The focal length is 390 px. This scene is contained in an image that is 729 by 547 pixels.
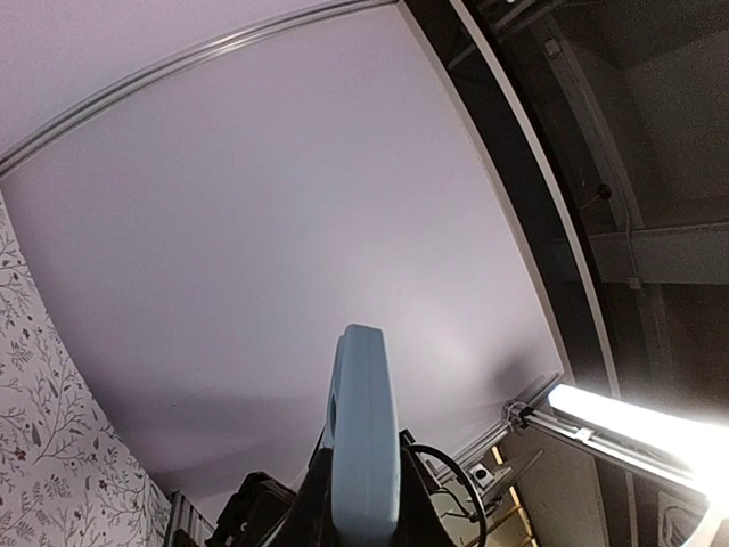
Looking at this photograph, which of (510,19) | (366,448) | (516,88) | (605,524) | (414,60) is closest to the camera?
(366,448)

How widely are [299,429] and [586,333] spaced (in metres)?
2.538

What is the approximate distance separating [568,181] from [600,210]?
0.293 m

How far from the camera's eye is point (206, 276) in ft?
2.146

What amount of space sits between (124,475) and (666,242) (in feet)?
8.211

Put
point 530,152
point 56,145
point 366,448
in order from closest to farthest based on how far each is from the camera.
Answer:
1. point 366,448
2. point 56,145
3. point 530,152

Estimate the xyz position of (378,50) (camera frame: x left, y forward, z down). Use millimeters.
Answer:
(-39, 765, -479)

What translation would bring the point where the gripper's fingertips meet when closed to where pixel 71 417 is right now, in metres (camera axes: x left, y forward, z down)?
(0.430, 0.341, 0.170)

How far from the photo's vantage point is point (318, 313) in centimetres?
71.9

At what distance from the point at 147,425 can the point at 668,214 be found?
269.9 cm

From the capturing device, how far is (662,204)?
6.151 ft

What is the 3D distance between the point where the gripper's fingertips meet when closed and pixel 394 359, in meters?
0.690

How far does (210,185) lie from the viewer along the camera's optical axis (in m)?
0.657

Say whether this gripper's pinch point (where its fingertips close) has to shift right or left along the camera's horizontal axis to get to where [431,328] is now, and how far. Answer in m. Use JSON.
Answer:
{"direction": "right", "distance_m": 0.146}

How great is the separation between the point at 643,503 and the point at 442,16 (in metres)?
4.196

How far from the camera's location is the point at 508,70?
6.009 ft

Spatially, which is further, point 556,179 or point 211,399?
point 556,179

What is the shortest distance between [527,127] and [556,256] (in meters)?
1.034

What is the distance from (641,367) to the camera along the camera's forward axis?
7.305 feet

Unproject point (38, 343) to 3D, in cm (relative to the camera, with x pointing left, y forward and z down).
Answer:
(49.2, 44.2, 11.5)

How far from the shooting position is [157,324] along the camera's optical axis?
623 millimetres

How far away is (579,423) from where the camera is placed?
65.4cm

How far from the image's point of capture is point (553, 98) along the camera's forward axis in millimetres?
2108

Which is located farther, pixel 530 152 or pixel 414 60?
pixel 530 152

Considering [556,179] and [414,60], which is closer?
[414,60]

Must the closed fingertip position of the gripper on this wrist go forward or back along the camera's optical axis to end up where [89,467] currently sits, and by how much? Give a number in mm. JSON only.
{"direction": "forward", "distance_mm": 314}

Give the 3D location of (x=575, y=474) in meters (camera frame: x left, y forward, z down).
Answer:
(-2.160, 3.117, 2.077)
